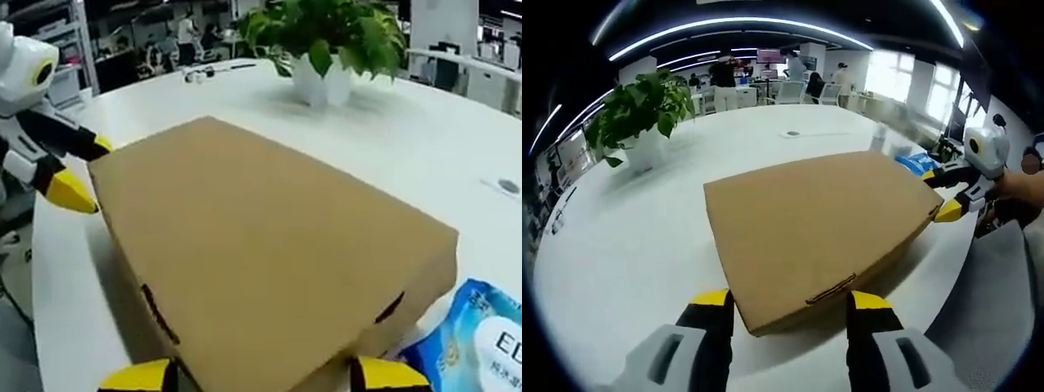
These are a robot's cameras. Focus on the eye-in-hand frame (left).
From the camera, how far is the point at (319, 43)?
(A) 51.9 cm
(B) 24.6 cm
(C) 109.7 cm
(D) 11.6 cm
(A)
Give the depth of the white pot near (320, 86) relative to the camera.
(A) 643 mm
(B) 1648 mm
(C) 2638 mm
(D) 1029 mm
(A)
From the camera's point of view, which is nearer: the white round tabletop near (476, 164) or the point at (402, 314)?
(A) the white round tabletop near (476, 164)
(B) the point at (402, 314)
(B)
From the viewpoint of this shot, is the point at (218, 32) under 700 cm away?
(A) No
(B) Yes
(B)
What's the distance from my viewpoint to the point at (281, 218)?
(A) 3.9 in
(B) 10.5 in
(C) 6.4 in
(C)
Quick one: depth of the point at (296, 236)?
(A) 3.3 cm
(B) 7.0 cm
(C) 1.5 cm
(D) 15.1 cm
(D)
